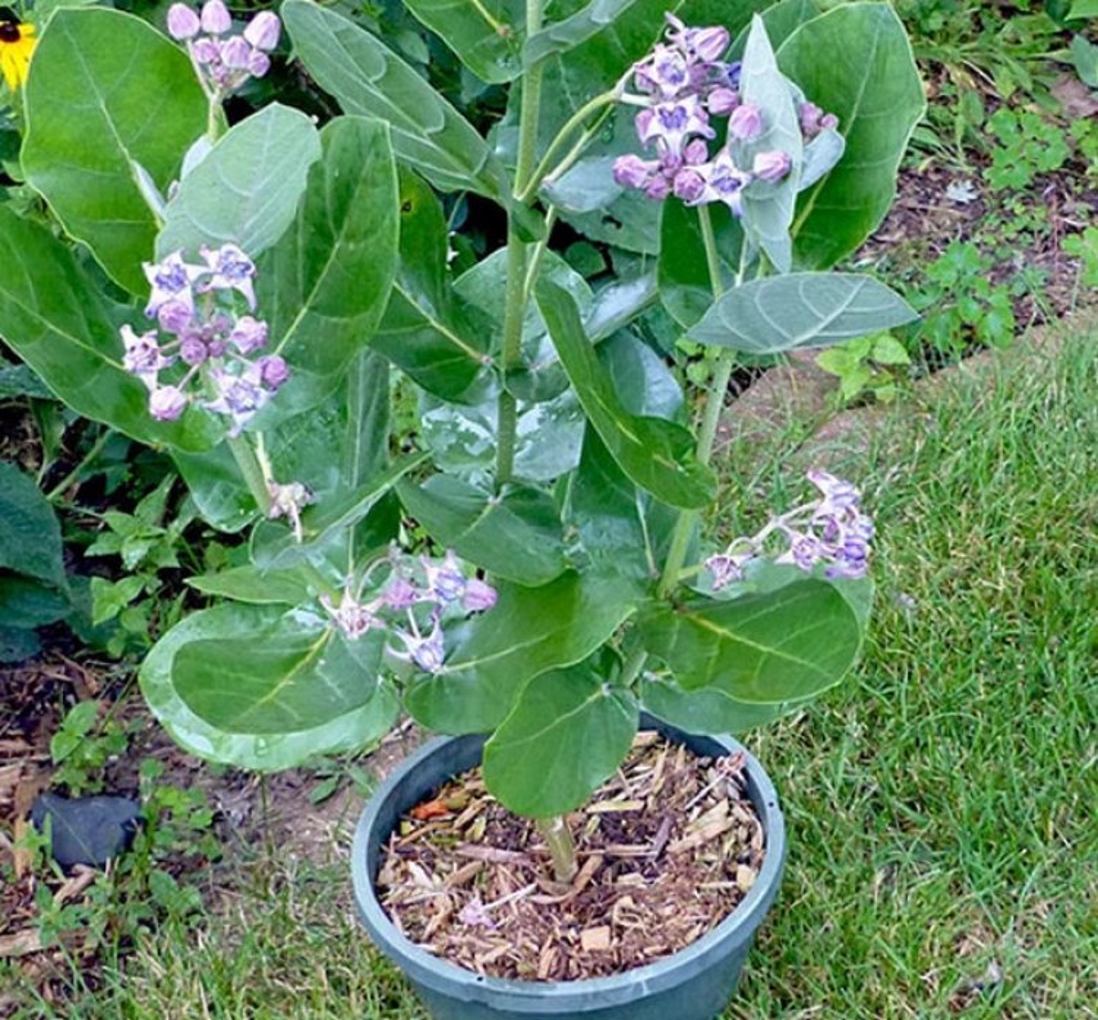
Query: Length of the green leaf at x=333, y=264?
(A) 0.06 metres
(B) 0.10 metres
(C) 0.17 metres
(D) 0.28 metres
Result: C
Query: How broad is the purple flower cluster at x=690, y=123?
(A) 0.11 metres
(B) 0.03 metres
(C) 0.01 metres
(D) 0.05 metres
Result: A
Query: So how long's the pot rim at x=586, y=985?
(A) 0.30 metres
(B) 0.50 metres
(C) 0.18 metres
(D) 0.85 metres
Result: A
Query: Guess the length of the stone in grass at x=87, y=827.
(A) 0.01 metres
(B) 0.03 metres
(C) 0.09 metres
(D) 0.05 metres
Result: C
